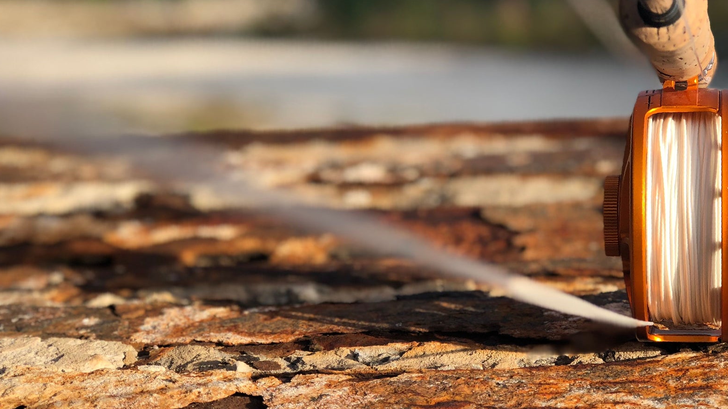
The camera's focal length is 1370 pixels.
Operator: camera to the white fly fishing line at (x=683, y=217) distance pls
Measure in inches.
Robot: About 19.7 in.
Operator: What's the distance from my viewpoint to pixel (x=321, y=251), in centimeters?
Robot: About 69.0 cm.
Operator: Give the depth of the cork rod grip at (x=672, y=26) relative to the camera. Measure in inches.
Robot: I'd estimate 18.3 in.
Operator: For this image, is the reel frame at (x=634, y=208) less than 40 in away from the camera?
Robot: Yes.
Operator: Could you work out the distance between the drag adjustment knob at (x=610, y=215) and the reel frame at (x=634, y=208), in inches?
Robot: approx 1.2 in
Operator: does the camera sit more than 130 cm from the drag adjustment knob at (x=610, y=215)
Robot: No.
